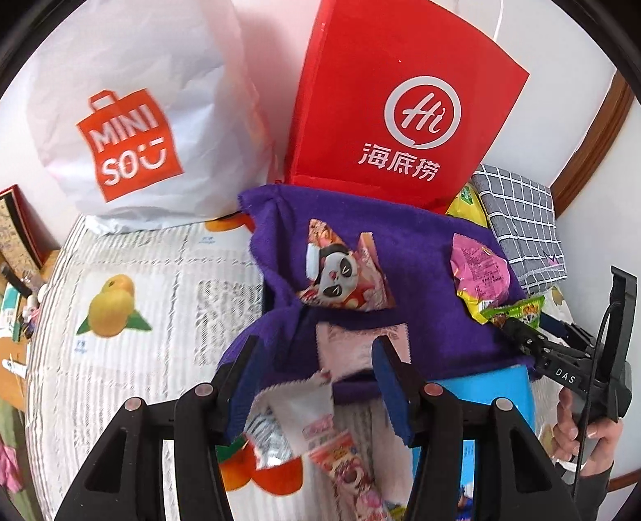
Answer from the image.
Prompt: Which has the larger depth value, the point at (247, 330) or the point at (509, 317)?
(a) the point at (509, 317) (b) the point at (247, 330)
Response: (a)

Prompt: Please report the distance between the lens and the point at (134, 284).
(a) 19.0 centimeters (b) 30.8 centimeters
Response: (a)

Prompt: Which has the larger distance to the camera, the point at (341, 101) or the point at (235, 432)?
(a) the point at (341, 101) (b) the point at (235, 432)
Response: (a)

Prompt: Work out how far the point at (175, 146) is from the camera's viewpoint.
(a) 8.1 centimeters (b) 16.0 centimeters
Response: (b)

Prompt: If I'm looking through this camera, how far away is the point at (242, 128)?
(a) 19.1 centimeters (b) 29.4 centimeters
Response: (a)

